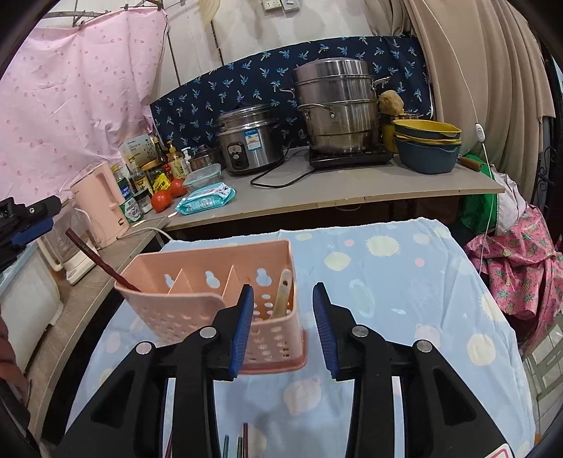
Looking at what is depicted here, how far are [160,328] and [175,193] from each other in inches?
28.56

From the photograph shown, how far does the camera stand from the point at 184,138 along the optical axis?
1049 mm

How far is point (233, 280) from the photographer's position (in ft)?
0.682

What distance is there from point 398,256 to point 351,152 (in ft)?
1.424

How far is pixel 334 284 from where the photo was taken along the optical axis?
32.1 centimetres

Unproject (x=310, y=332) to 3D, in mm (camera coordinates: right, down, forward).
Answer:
(35, 122, 260)

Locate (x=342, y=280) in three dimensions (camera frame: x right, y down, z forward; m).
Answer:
(0.091, 0.067, 0.323)

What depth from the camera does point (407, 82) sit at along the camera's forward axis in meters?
0.656

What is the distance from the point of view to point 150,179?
2.840 ft

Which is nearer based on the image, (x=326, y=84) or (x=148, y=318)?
(x=148, y=318)

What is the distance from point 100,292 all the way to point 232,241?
33.7 centimetres

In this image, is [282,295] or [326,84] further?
[326,84]

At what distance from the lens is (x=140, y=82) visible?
74.4cm

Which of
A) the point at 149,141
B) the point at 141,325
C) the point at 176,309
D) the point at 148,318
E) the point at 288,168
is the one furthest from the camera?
the point at 149,141

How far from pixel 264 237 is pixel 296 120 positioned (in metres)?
0.742

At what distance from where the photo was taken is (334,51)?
697 millimetres

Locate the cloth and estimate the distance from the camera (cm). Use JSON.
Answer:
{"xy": [405, 282], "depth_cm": 29.1}

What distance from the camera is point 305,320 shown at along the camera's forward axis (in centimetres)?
27.8

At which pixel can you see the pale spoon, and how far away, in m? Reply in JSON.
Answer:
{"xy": [283, 294], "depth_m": 0.214}
